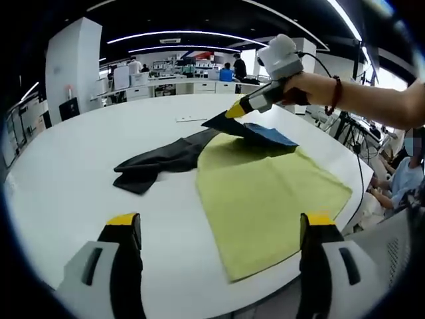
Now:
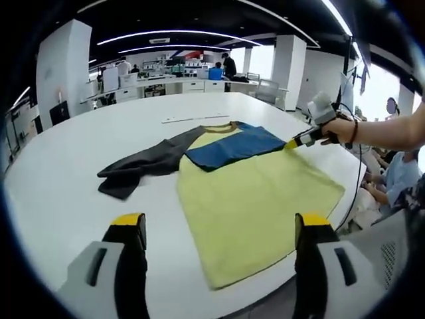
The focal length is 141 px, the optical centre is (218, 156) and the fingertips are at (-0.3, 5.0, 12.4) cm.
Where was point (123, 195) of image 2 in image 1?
[140, 190]
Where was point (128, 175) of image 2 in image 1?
[145, 170]
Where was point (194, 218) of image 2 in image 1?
[213, 213]
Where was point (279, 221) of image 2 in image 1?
[290, 219]
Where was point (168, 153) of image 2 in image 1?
[185, 151]
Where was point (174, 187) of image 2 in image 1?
[193, 184]
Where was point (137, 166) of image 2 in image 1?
[155, 162]
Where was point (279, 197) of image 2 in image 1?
[291, 196]
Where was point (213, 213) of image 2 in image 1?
[231, 209]
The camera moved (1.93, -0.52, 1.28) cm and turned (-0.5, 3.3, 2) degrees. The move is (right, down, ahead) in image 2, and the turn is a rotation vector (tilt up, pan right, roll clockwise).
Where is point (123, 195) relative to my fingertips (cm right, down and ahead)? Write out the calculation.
Same point in image 1: (140, 190)
Lens distortion: too large to triangulate
Estimated depth ≈ 21.6 cm
Right of the camera ≈ -18.2 cm
Down from the camera ≈ 7.4 cm
From the fingertips = (right, down, depth) − fingertips = (-18.2, 7.4, 21.6) − (-0.3, 5.0, 12.4) = (-17.9, 2.4, 9.2) cm
Would closing now pinch that exact spot? no
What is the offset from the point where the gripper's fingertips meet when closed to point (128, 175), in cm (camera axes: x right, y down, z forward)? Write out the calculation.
Same point in image 1: (145, 170)
Lens distortion: too large to triangulate
Estimated depth ≈ 24.1 cm
Right of the camera ≈ -18.4 cm
Down from the camera ≈ 3.8 cm
From the fingertips = (right, down, depth) − fingertips = (-18.4, 3.8, 24.1) − (-0.3, 5.0, 12.4) = (-18.1, -1.2, 11.7) cm
Would closing now pinch that exact spot? no
